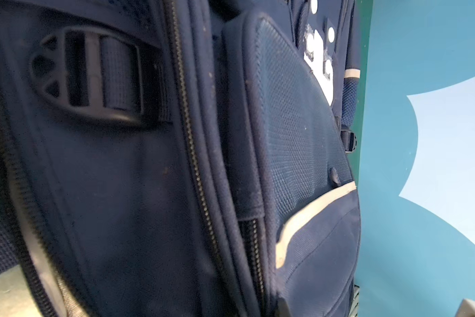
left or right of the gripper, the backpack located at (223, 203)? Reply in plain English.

I'd say left.

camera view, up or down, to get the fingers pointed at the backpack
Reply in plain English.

Up, in the image.

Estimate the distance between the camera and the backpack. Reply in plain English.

Approximately 7.6 cm.

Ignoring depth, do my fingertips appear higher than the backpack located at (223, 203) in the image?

No.

